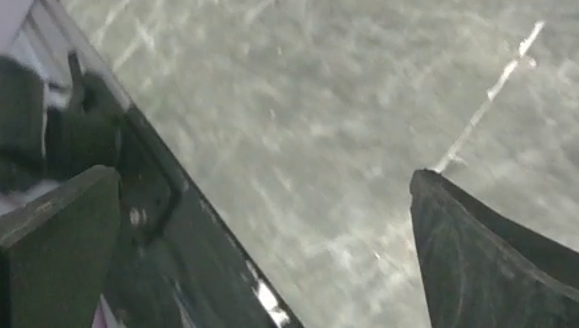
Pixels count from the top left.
i need the depth for point <504, 230>
Use inches. Answer: 4.0 in
How much further away from here is point <90, 127> than point <244, 313>? Use inches. Answer: 3.5 in
Judging by depth only, is point <173, 135> nearer to the viewer than point <575, 153>? True or false? Answer: False
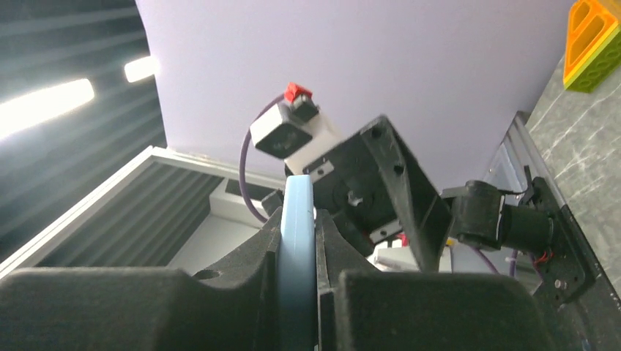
i need the depth for point <168, 115>
Use inches. Answer: 34.9 in
How much further away from here is point <132, 134> than point <581, 164>? Use inches. Answer: 87.2 in
Judging by depth only, is point <169, 206> nearer to the viewer than point <34, 89>? True or false? Answer: False
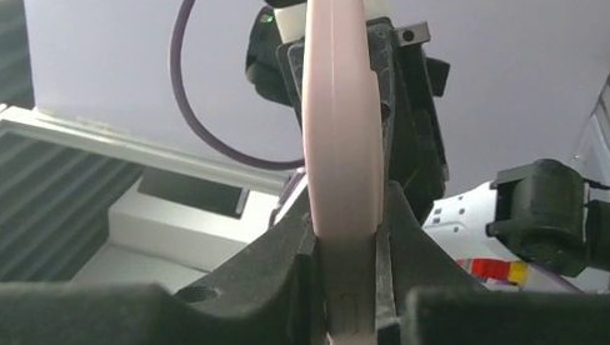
i need the depth for point <340, 60>
Use inches. Answer: 3.6 in
Judging by depth only, is point <0, 56> nearer to the viewer than point <269, 135>? True or false? Answer: False
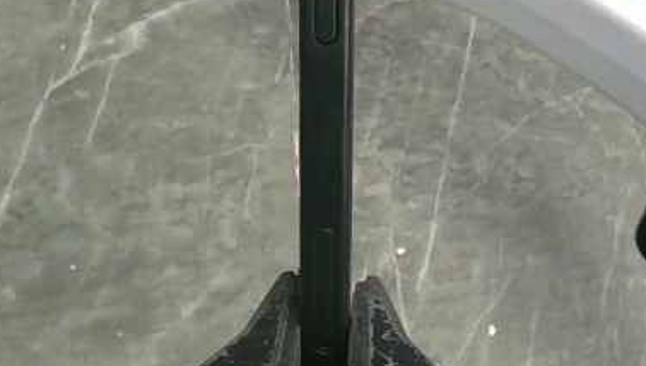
i need the depth for point <231, 26>
Use inches. Answer: 19.6 in
Judging by depth only, is point <631, 76> nearer to the viewer than point <422, 233>? True or false? Answer: True
